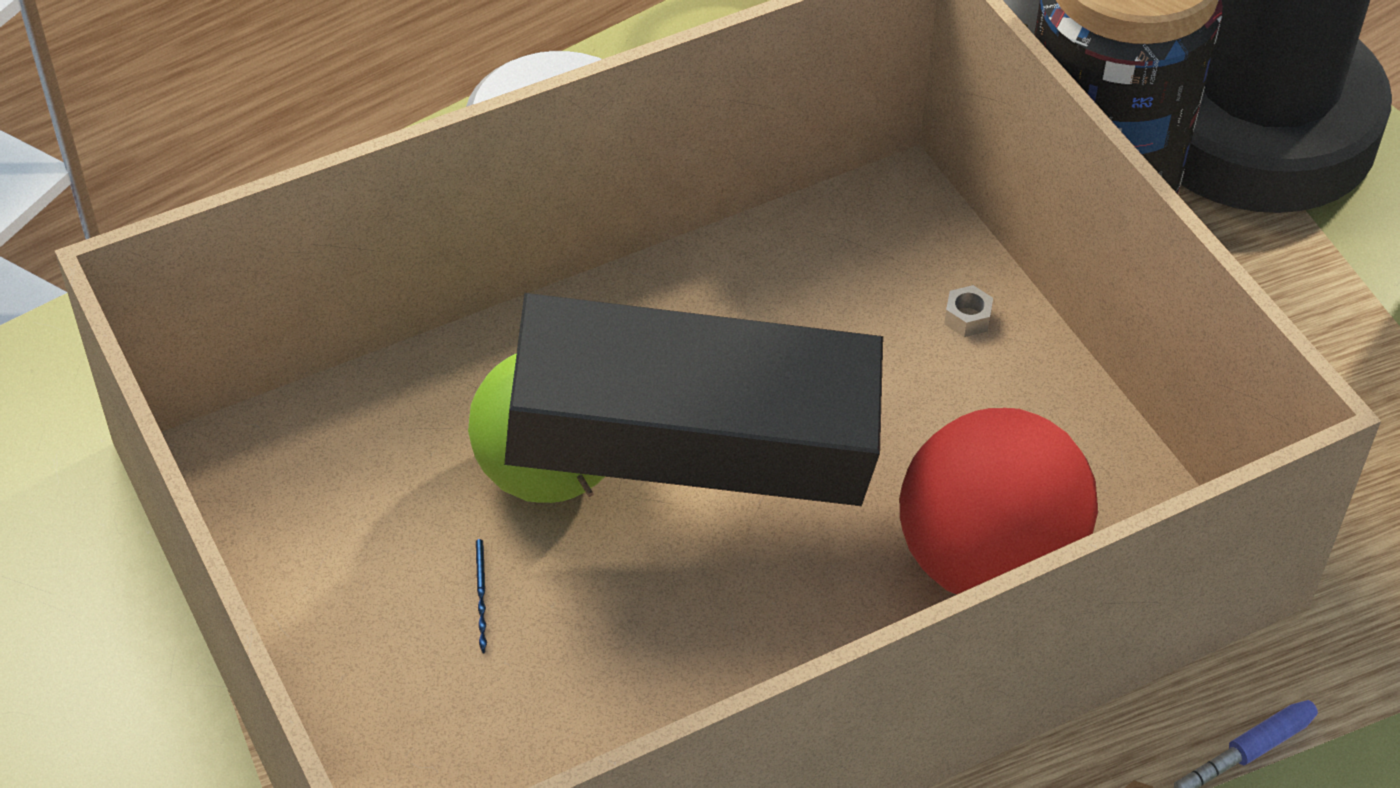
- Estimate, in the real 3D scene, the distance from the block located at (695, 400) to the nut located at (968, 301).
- Best guess: 20.1 cm.
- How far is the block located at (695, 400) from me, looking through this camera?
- 87.4 cm.
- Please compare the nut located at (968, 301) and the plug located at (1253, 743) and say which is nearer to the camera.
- Looks like the plug.
